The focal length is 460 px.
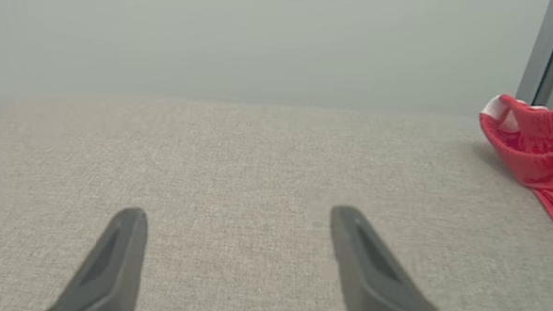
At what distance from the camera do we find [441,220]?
27.5cm

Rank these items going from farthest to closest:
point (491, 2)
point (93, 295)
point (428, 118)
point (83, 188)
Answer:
1. point (491, 2)
2. point (428, 118)
3. point (83, 188)
4. point (93, 295)

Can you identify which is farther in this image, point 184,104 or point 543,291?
point 184,104

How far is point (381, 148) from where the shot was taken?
1.155ft

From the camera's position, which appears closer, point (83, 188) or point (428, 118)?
point (83, 188)

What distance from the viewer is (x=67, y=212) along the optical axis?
272 millimetres

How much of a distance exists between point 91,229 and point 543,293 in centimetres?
23.6

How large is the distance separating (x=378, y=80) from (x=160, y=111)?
1.275ft

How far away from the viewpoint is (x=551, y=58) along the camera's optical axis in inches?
26.79

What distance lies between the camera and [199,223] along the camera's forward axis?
267mm

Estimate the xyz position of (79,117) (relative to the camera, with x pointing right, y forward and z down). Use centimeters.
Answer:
(-16.9, 39.1, -3.3)

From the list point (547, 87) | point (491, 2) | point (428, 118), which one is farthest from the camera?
point (547, 87)

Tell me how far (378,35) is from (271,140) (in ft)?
1.201

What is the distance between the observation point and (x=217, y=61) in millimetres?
681

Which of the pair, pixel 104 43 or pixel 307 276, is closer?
pixel 307 276

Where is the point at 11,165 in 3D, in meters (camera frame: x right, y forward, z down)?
(-0.189, 0.320, 0.007)

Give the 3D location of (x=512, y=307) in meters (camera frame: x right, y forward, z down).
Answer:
(0.110, 0.223, 0.071)

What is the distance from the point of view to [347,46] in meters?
0.665

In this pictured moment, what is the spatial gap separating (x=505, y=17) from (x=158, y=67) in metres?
0.486

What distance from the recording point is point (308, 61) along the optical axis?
67.7cm

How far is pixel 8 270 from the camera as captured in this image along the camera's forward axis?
0.233 metres

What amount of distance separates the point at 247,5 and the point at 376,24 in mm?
179

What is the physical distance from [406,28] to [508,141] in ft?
1.224
